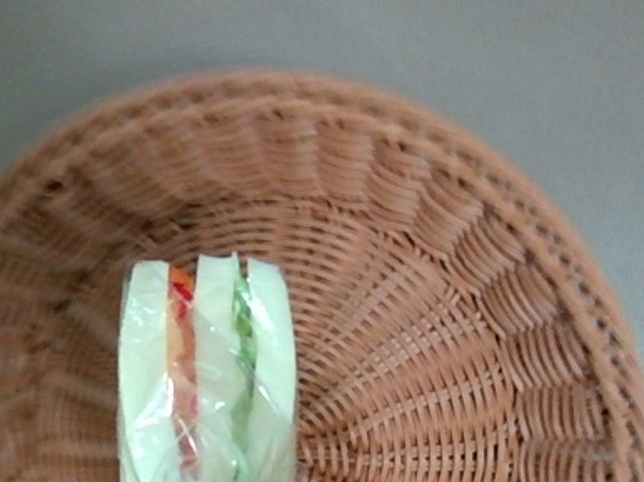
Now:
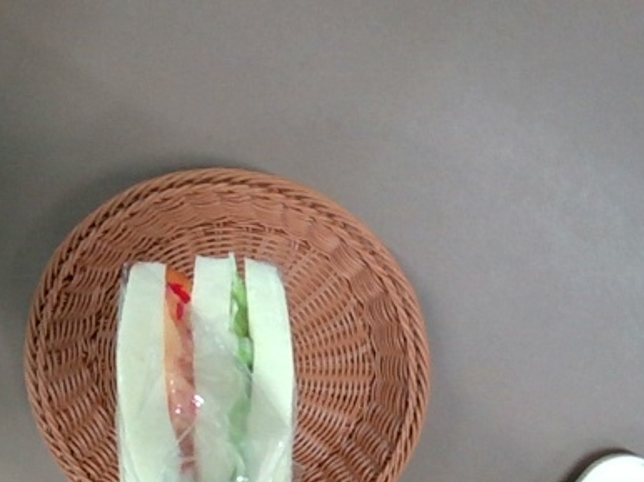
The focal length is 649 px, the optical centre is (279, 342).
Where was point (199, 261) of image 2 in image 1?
moved
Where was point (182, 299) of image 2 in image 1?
moved
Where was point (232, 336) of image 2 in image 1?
moved
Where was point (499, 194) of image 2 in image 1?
out of view
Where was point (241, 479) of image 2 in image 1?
moved
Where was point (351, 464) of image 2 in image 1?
out of view
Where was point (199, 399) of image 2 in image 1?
moved
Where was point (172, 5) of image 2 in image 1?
out of view
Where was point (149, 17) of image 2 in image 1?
out of view
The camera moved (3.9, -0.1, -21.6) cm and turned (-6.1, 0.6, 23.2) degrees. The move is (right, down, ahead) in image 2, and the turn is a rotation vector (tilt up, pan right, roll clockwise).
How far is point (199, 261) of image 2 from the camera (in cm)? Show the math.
Match in image 1: it moved, so can't triangulate
Depth by eye ≈ 17.1 cm
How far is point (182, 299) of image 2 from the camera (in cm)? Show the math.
Match in image 1: it moved, so can't triangulate
Depth by eye ≈ 17.1 cm
